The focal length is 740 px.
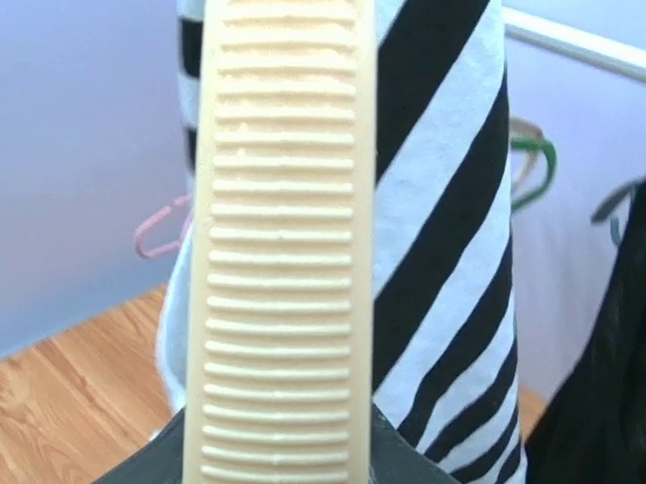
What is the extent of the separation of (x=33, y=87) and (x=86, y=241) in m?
0.247

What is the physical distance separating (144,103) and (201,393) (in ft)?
3.422

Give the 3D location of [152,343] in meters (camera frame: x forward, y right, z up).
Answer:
(1.038, -0.245, -0.146)

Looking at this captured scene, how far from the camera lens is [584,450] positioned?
24.47 inches

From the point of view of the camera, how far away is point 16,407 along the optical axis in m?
0.916

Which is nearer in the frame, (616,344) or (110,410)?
(616,344)

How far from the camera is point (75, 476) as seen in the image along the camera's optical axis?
0.832 meters

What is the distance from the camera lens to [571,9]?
79.4 centimetres

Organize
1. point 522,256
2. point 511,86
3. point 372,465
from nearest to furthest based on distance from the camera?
point 372,465
point 511,86
point 522,256

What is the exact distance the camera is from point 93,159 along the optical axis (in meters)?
1.042

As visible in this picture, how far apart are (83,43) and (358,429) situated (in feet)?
3.212

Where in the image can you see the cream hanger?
[275, 241]

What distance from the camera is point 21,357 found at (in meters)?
0.996

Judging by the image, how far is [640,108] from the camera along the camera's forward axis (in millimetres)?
777

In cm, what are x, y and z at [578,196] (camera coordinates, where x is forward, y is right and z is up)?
(86.0, 28.8, 4.9)

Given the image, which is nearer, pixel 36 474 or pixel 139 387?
pixel 36 474

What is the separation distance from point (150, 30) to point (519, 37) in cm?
64.4

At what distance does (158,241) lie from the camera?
3.896 feet
